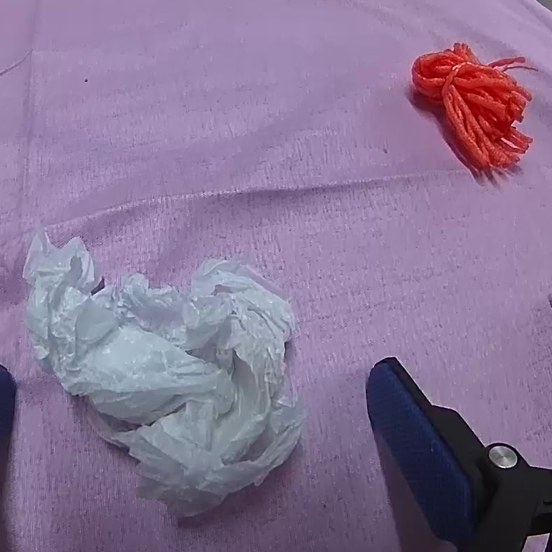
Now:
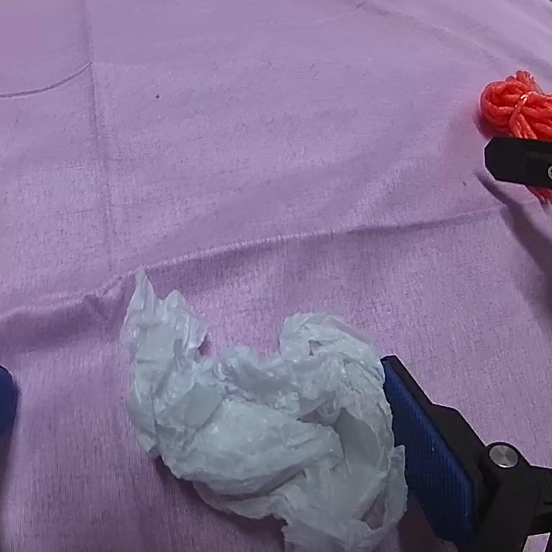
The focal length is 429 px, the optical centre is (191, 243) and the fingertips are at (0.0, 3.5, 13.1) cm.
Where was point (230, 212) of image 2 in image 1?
[131, 178]
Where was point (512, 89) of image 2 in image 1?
[443, 60]
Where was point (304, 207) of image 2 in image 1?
[197, 172]
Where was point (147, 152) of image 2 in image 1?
[68, 128]
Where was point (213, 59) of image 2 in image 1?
[145, 42]
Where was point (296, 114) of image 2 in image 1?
[213, 89]
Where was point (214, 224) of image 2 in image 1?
[114, 189]
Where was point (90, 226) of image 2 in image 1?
[8, 194]
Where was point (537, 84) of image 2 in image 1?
[473, 55]
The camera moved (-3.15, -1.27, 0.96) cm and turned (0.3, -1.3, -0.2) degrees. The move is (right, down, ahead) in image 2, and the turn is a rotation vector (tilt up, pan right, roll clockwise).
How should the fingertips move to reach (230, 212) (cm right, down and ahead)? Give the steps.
Same point in image 1: (131, 178)
Lens distortion: small
Corrected for the turn = (131, 178) rotated by (-0.3, 1.3, 0.2) degrees = (141, 180)
Disparity in x = 141 - 230 = -89 px
Pixels from centre = 141 - 191 = -50 px
Depth = (focal length * move right - pixels from centre * move ahead) / disparity = (429 * (-3.15) - (-50) * 0.96) / (-89) = (-1351.35 - (-48)) / (-89) = -1303.35 / (-89) = 14.6 cm
Right of the camera = (x - centre x) * depth / focal length = (230 - 191) * 14.6 / 429 = 1.3 cm
Down from the camera = (y - centre y) * depth / focal length = (212 - 243) * 14.6 / 429 = -1.1 cm
Offset = (right, down, depth) - fingertips = (1.3, -1.1, 14.6) - (0.0, 3.5, 13.1) = (1.3, -4.6, 1.5) cm
Between the fingers? no
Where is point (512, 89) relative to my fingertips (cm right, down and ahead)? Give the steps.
Same point in image 1: (443, 60)
Lens distortion: too large to triangulate
Depth by eye ≈ 15.3 cm
Right of the camera ≈ 15.5 cm
Down from the camera ≈ -7.4 cm
Offset = (right, down, depth) - fingertips = (15.5, -7.4, 15.3) - (0.0, 3.5, 13.1) = (15.5, -10.9, 2.2) cm
Between the fingers? no
